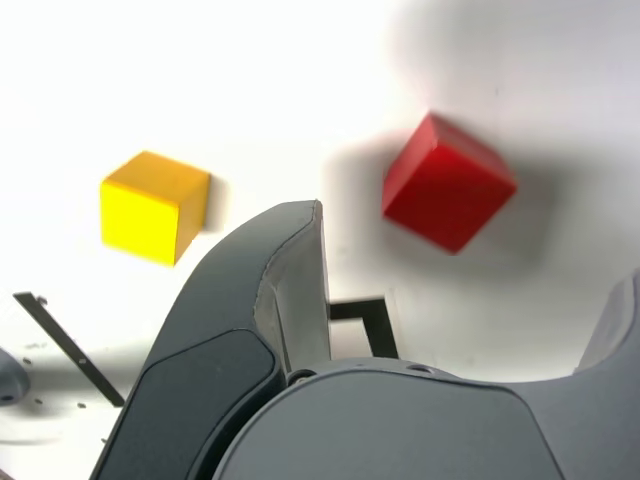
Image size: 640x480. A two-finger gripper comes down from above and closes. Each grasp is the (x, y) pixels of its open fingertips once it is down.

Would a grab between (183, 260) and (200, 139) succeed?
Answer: Yes

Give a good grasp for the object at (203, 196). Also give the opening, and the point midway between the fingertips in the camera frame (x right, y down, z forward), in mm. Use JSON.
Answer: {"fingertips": [[101, 173], [233, 215]], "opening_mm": 77, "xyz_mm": [-83, -26, 216]}

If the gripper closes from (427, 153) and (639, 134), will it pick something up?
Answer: No

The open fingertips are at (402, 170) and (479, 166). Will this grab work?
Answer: No

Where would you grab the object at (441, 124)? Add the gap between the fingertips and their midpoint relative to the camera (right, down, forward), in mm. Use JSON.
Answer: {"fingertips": [[366, 194], [525, 148]], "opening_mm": 75, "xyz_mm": [59, -32, 186]}

